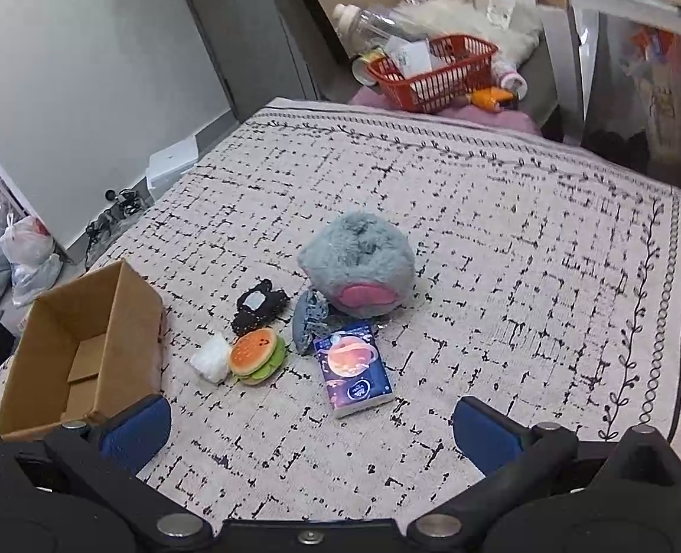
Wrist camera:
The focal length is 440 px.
Quick one: depth of the purple tissue pack in m?
Answer: 0.356 metres
Tell me the distance between the surface at (194, 469) and the surface at (269, 341). Answer in m.
Answer: 0.136 metres
Point to the burger plush, then give the depth in m.
Answer: (258, 355), 0.382 metres
Where in the image can you see a fluffy grey plush?
Answer: (356, 264)
